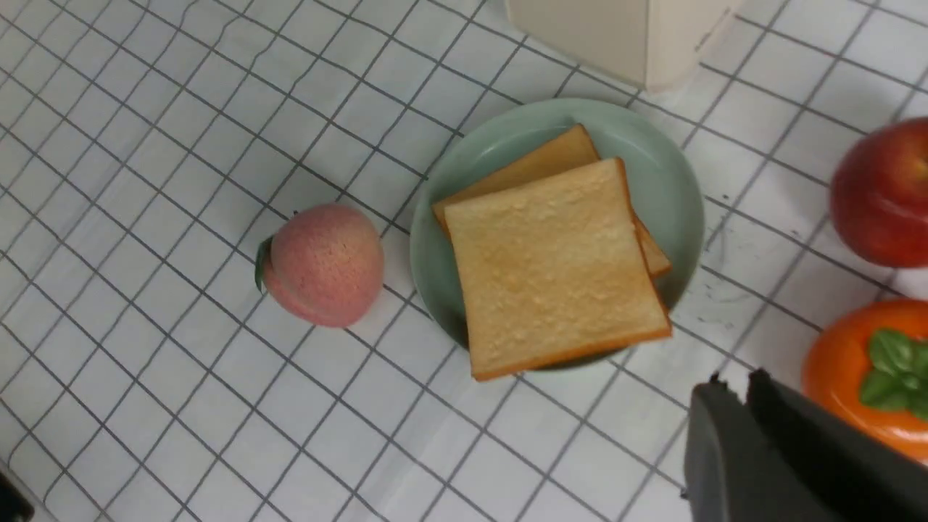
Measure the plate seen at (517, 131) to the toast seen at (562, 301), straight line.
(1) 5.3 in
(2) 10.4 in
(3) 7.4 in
(1)

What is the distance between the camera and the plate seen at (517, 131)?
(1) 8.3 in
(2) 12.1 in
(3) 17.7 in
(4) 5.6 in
(3)

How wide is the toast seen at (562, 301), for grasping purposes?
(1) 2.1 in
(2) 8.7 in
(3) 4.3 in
(3)

